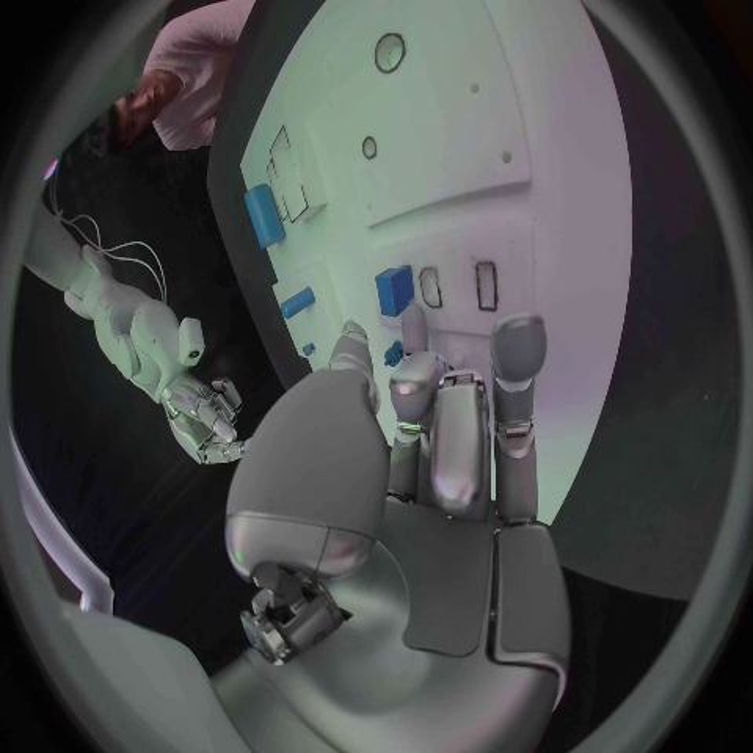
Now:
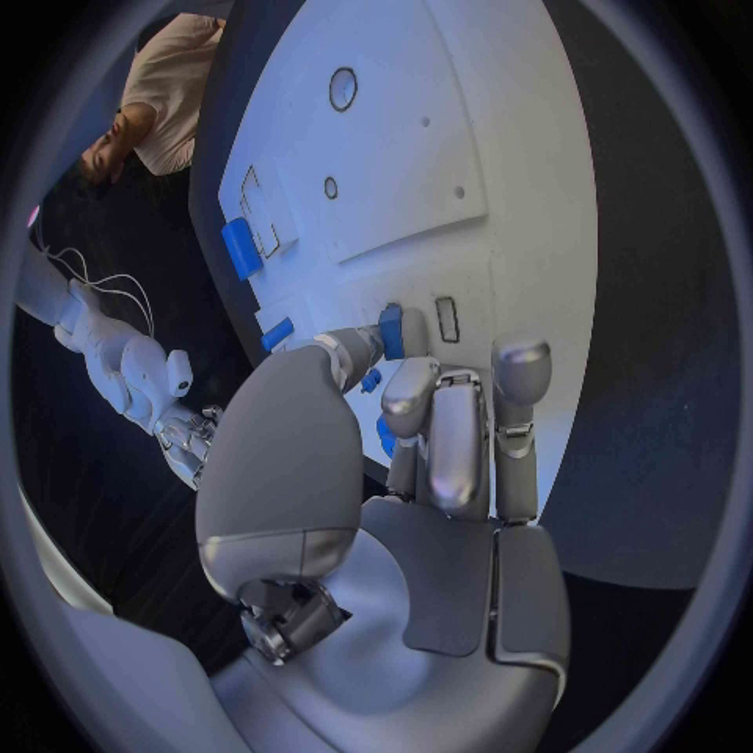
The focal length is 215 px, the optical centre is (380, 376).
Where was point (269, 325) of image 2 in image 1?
[286, 296]
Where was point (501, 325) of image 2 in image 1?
[539, 296]
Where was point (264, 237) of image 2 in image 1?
[290, 201]
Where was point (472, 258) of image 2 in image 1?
[515, 223]
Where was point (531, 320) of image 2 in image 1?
[569, 293]
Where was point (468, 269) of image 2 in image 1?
[511, 233]
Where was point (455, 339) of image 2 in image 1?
[493, 307]
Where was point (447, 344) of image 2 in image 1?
[484, 312]
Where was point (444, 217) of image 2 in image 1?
[490, 180]
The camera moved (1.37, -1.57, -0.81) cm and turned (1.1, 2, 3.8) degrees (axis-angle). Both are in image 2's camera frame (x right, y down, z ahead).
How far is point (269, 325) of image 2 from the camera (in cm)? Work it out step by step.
Match in image 1: (286, 296)
Lens distortion: too large to triangulate
Depth: about 27.6 cm
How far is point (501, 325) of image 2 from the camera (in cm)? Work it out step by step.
Match in image 1: (539, 296)
Lens distortion: too large to triangulate
Depth: about 10.4 cm
